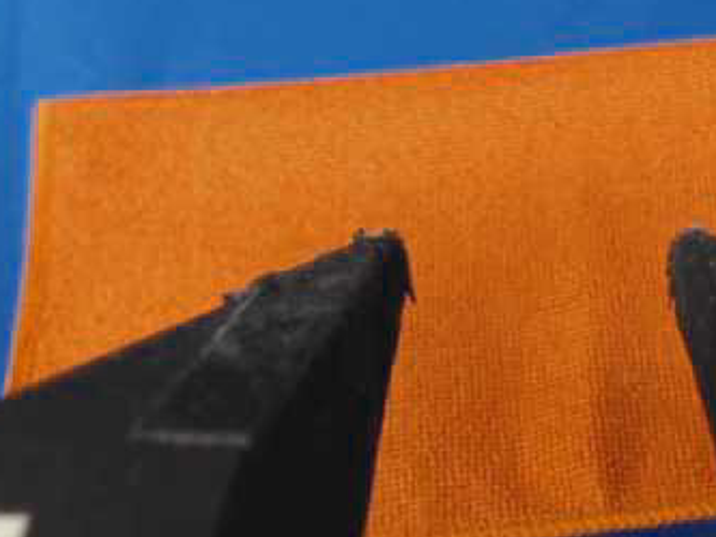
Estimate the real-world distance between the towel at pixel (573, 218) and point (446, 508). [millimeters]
Roughly 86 mm.

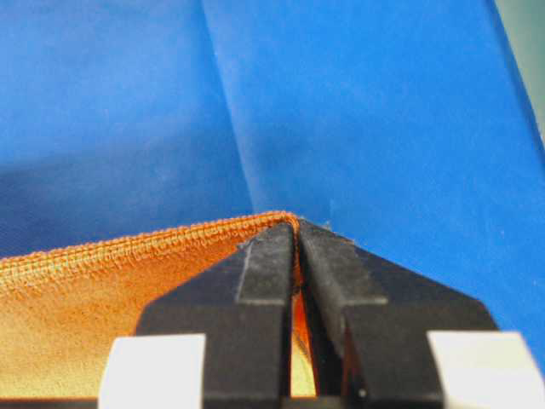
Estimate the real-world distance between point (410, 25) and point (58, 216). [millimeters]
Roughly 224 mm.

